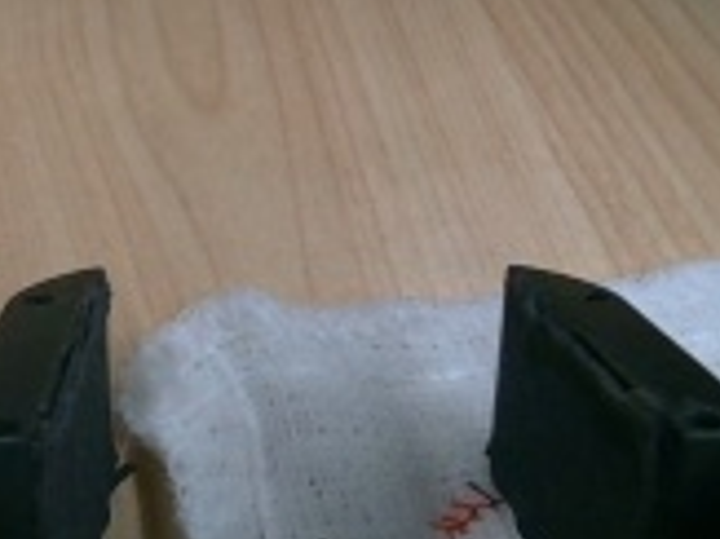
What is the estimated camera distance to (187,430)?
111 mm

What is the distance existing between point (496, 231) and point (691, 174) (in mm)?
34

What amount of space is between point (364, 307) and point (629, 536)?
57 millimetres

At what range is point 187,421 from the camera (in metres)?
0.11

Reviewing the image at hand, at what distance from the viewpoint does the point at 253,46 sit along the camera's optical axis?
142mm

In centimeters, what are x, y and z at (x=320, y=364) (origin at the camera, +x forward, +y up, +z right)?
(12.0, -1.2, -0.5)

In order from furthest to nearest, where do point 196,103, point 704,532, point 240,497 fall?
point 196,103
point 240,497
point 704,532

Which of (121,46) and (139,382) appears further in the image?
(121,46)

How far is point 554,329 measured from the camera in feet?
0.28

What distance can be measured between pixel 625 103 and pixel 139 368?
0.09 m

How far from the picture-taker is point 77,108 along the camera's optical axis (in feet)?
0.42

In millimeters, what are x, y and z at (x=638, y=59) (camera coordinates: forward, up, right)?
(159, 33, 43)

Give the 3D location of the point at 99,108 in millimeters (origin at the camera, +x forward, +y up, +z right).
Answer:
(129, 22, -36)

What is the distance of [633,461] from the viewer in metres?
0.07

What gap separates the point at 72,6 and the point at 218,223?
0.04 m

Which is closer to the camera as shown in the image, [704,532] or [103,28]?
[704,532]

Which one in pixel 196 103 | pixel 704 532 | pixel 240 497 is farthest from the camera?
pixel 196 103

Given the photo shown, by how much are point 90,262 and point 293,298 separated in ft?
0.09

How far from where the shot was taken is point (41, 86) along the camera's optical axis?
5.07 inches

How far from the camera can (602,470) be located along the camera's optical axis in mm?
78

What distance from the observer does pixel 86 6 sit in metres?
0.14

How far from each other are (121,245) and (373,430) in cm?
3.9
